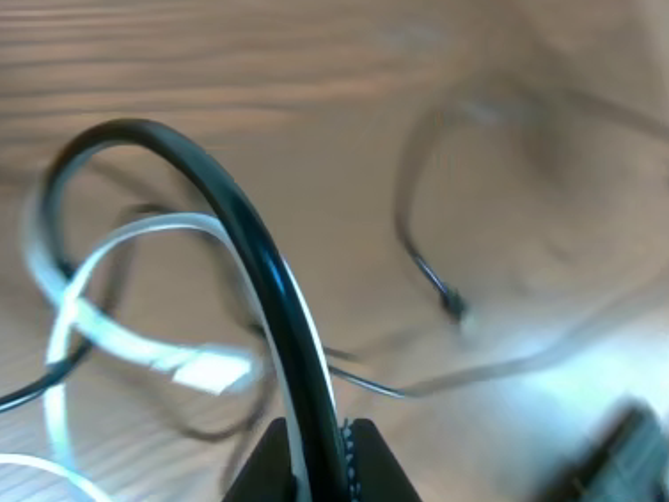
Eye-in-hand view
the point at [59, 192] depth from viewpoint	0.30 meters.
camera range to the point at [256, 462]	0.08 meters.
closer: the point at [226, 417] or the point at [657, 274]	The point at [226, 417].
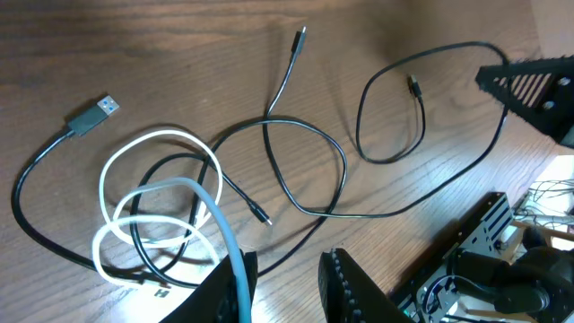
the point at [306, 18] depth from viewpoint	0.35 meters.
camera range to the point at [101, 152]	0.24 meters.
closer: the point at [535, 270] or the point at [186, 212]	The point at [186, 212].
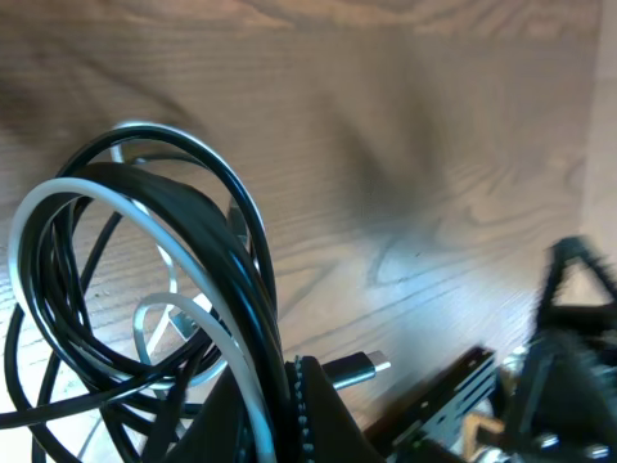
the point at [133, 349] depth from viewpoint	0.24 meters.
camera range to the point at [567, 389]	0.22 meters.
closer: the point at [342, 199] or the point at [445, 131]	The point at [342, 199].
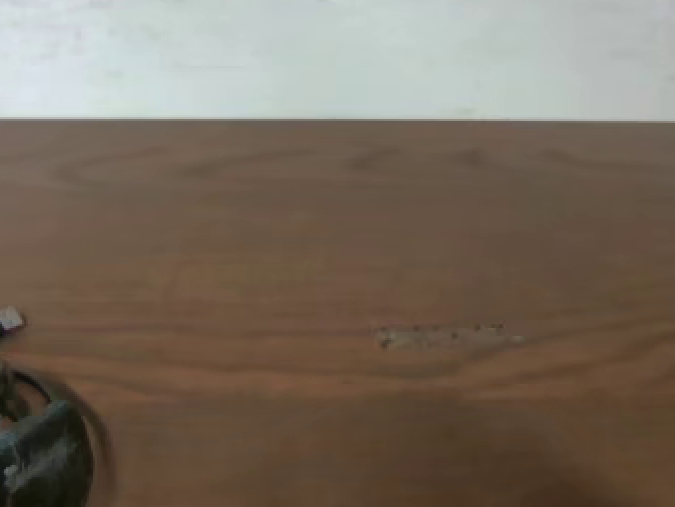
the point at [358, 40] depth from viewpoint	0.56 meters.
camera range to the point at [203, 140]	0.57 meters.
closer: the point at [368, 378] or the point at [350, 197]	The point at [368, 378].
